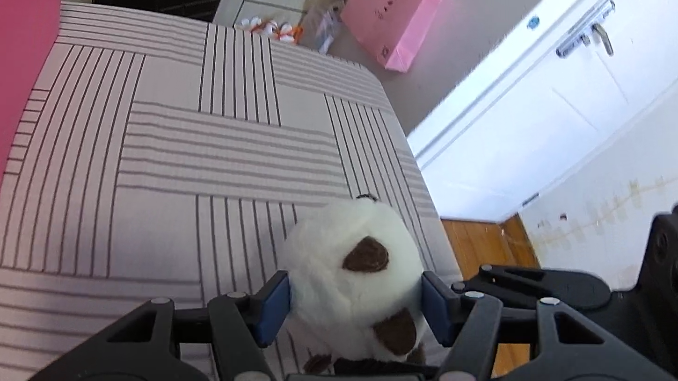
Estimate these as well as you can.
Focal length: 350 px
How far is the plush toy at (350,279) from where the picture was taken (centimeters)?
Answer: 13.5
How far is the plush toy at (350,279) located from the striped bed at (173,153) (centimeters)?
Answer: 15.8
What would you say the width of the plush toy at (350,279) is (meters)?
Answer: 0.055
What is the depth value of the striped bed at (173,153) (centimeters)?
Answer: 21.5
